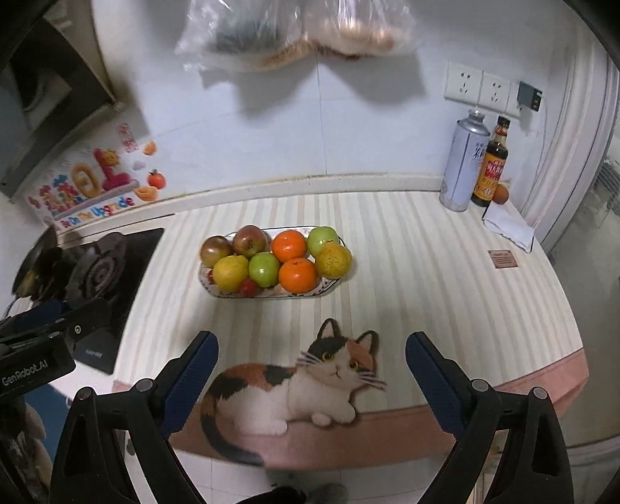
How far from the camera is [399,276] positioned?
0.421 meters

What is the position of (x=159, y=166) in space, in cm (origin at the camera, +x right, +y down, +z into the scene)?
(-38.8, -22.7, 52.0)

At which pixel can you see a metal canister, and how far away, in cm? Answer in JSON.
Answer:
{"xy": [462, 162], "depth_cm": 42.7}

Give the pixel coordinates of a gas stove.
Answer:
(95, 269)

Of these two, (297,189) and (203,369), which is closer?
(203,369)

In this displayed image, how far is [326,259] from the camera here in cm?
36.4

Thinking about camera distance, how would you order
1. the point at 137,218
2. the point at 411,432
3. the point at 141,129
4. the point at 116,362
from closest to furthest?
the point at 411,432 < the point at 116,362 < the point at 141,129 < the point at 137,218

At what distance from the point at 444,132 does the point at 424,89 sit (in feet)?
0.394

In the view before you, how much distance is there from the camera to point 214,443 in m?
0.258

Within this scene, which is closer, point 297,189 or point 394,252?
point 394,252

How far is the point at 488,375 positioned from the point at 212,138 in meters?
0.710

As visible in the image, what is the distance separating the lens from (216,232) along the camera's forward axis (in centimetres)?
54.6

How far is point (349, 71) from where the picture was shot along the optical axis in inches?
14.67

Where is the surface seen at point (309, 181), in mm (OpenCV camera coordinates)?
(-2, -169, 571)

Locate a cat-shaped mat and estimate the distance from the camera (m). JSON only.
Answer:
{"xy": [296, 387], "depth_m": 0.315}

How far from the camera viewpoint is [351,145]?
50.7cm

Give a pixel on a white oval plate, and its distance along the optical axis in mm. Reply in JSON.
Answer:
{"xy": [321, 286], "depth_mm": 408}

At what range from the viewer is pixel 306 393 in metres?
0.307

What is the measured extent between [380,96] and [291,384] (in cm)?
54.6

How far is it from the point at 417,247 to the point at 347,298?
0.185m

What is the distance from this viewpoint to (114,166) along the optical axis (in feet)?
1.611
